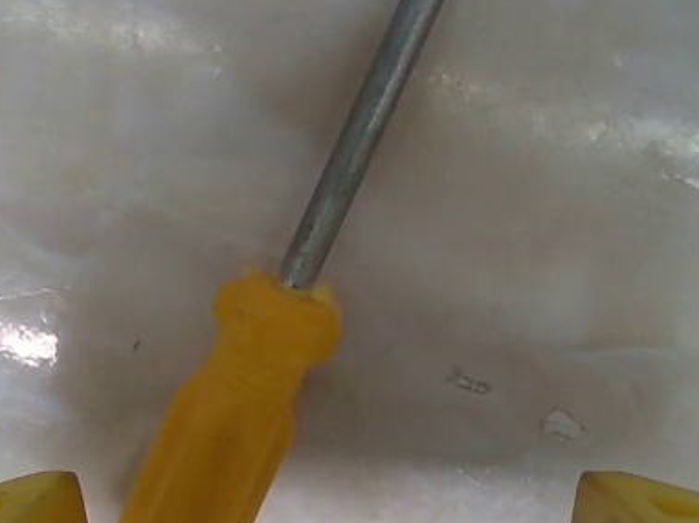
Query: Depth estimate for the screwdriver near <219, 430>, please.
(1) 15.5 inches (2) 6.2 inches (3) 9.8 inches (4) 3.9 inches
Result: (4)
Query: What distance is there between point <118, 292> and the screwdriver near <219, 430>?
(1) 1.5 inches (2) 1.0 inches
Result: (2)
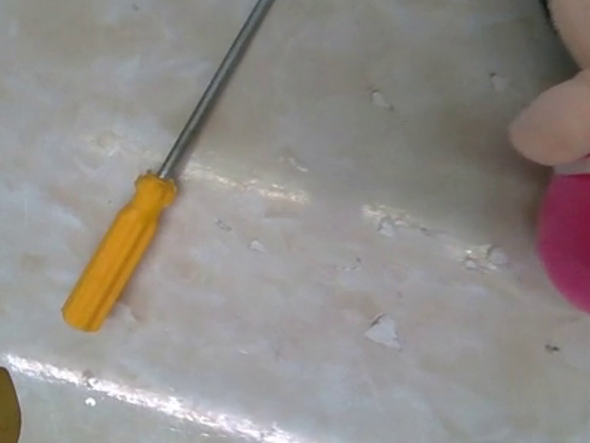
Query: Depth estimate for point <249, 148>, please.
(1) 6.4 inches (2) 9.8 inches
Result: (2)
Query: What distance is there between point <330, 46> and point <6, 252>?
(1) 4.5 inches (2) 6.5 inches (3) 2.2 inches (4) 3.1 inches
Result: (2)
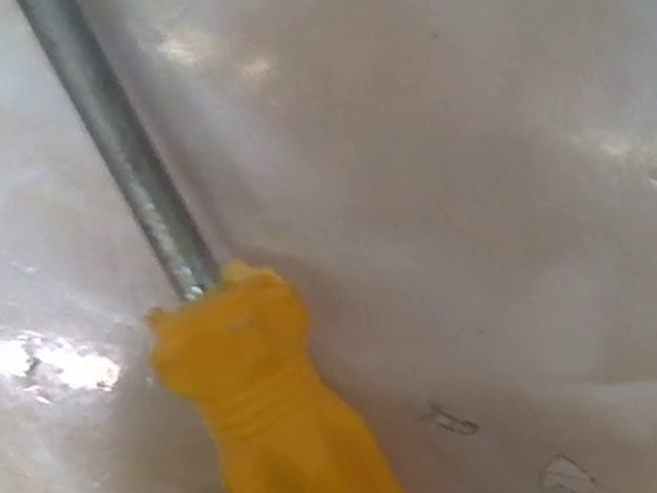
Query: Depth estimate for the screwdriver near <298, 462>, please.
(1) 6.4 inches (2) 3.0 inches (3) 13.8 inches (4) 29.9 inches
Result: (2)
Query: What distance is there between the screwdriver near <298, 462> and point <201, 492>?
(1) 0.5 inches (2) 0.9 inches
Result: (2)
